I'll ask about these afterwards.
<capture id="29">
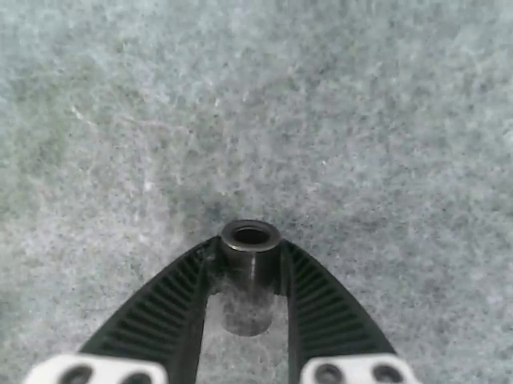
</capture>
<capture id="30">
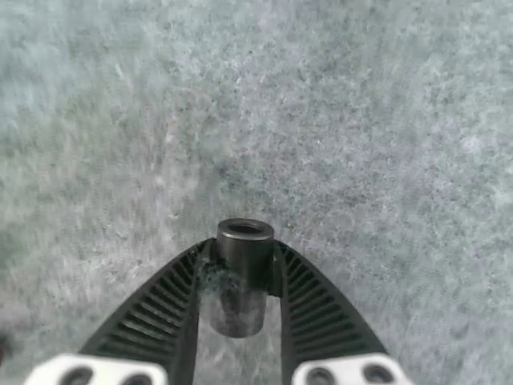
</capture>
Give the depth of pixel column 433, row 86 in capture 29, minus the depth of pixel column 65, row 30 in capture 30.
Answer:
-1.3 in
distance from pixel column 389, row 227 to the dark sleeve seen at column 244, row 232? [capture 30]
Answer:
about 2.5 in
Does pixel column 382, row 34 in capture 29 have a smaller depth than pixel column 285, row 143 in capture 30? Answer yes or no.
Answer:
yes
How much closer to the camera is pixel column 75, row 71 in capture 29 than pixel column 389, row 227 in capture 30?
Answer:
0.9 in
